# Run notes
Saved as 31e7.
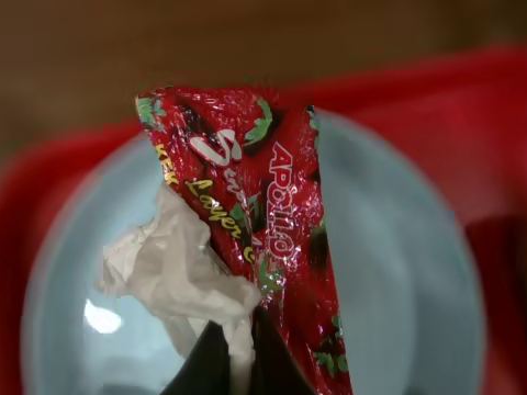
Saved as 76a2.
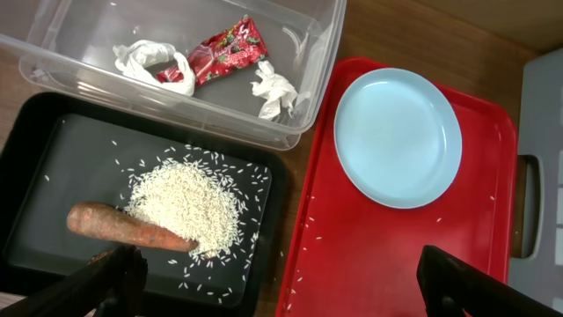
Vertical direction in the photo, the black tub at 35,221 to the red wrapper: up.
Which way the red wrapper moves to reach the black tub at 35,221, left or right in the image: left.
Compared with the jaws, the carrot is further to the left in the image.
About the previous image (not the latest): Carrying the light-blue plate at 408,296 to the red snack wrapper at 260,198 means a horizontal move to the left in the frame.
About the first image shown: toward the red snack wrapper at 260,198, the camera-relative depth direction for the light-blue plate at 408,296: closer
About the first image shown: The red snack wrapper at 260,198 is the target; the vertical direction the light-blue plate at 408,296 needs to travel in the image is up.
